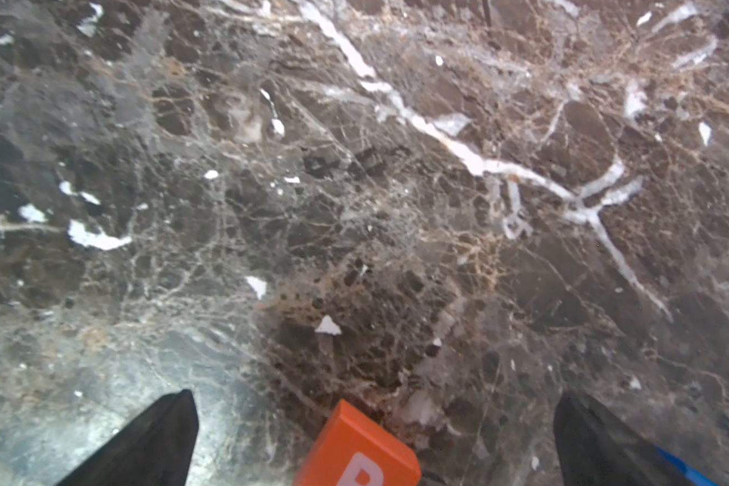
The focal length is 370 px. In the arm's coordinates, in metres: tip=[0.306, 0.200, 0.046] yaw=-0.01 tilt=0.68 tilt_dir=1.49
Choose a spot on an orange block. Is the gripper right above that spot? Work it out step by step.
Orange block: at (360, 476)
Spot straight below the gripper: (367, 379)
Gap right in the image ≈ -0.003 m
Gap up in the image ≈ -0.023 m
Image right, in the arm's axes = (cos(yaw), sin(yaw)) = (cos(-0.01), sin(-0.01)) = (1.000, -0.010)
Image up, in the arm's axes = (-sin(yaw), cos(yaw)) = (0.010, 1.000)
Move = gap right · image right + gap up · image up = -0.003 · (1.000, -0.010) + (-0.023) · (0.010, 1.000) = (-0.003, -0.023) m
Goal = tip + move = (0.306, 0.200) + (-0.003, -0.023) = (0.303, 0.177) m
Length of the move = √((-0.003)² + (-0.023)²) = 0.023 m
Lined up (within 0.02 m)? 0.023 ≥ 0.02, so no
